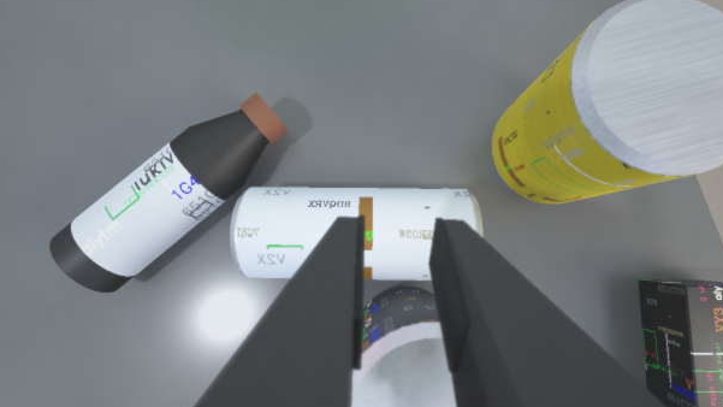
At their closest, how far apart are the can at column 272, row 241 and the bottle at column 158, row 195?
0.8 cm
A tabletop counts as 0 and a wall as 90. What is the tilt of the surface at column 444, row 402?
0 degrees
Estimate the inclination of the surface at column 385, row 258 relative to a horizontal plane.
31 degrees
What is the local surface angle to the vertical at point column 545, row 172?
0 degrees
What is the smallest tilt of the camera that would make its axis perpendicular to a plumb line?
84 degrees
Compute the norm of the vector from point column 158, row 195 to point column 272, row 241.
7.1 cm
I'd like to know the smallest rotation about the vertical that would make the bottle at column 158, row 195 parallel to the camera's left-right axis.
40 degrees
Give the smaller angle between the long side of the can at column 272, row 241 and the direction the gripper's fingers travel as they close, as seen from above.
1 degree
